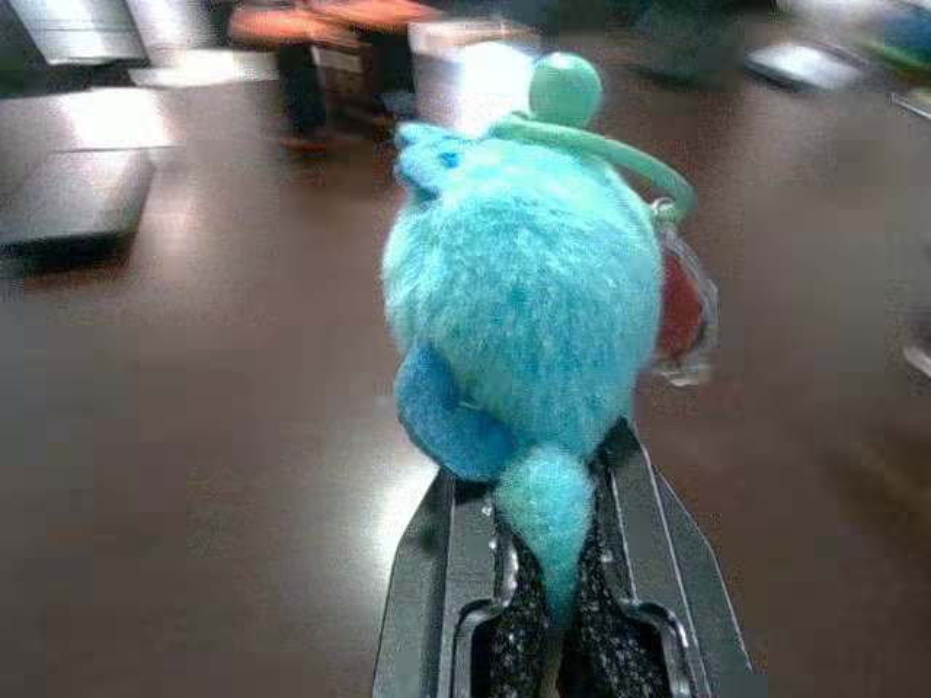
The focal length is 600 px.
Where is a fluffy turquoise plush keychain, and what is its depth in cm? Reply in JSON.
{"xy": [521, 272], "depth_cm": 7.4}
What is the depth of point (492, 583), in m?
0.068
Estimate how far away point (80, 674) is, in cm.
17.6
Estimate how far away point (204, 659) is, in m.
0.177
